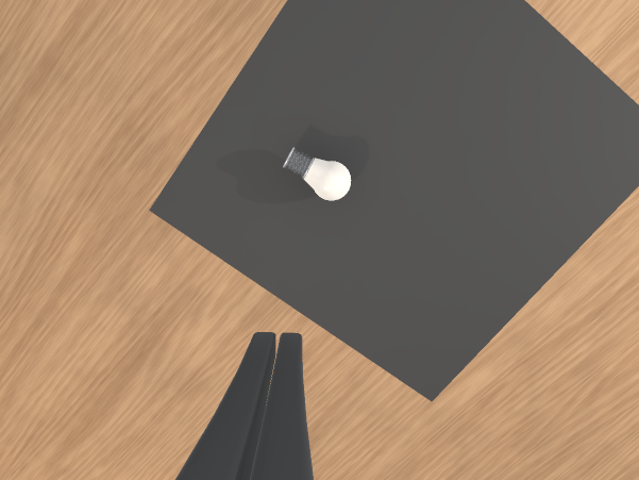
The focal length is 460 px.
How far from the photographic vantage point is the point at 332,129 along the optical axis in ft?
1.090

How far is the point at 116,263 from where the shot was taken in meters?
0.366

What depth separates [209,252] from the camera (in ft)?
1.187

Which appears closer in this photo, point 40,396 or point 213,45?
point 213,45

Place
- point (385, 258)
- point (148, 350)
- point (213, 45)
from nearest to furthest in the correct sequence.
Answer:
point (213, 45)
point (385, 258)
point (148, 350)

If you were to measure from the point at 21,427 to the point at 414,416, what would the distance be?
34.7cm

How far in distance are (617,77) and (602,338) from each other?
0.679 feet

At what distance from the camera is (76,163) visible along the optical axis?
343 millimetres

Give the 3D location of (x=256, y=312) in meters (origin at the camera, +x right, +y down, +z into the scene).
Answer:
(-0.051, 0.059, 0.377)

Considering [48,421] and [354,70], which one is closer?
[354,70]

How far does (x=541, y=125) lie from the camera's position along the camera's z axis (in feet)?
1.080

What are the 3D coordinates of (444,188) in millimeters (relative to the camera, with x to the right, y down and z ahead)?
(94, -38, 344)

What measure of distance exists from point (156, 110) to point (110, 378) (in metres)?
0.230

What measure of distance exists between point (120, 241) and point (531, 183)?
31.6 centimetres

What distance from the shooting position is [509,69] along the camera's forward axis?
318 millimetres

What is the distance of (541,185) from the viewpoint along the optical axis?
13.47 inches

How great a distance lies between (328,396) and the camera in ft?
1.310

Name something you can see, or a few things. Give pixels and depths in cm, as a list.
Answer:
- bulb [321,175]: 31.7 cm
